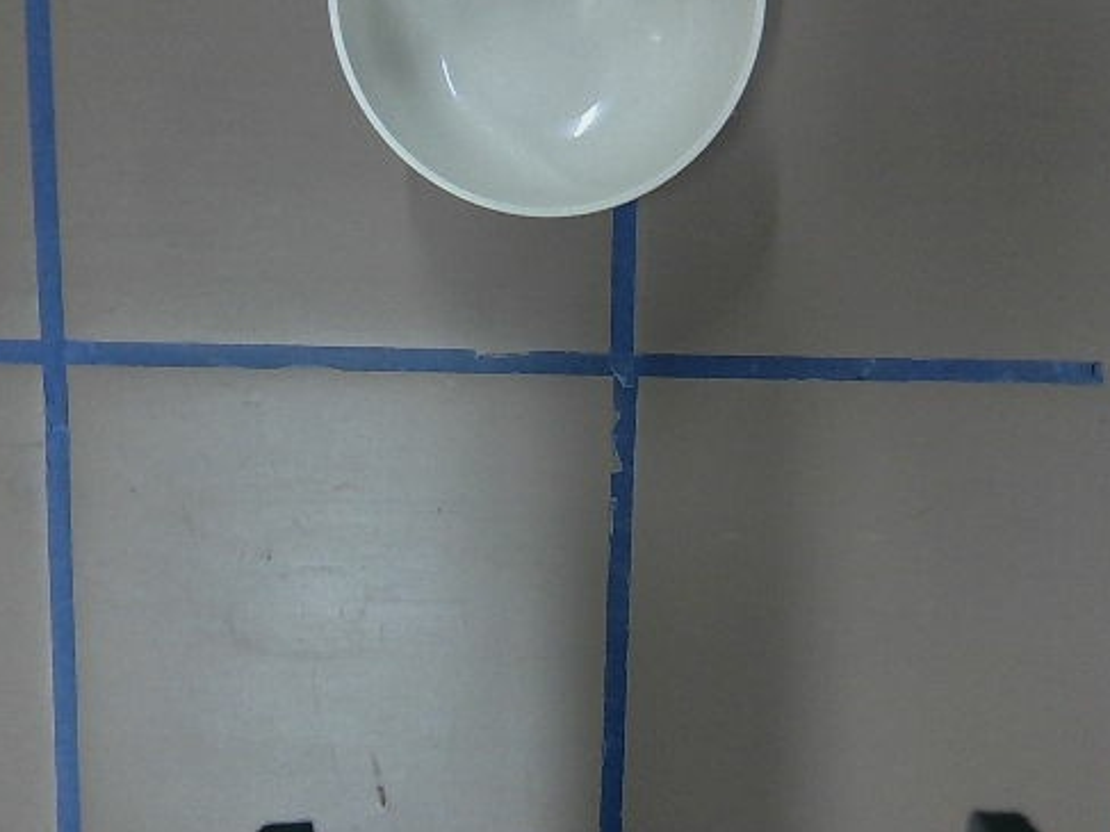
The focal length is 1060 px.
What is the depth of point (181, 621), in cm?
46.1
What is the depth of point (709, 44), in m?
0.40
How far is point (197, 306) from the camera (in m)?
0.44
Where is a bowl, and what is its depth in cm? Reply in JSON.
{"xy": [543, 58], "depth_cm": 43.1}
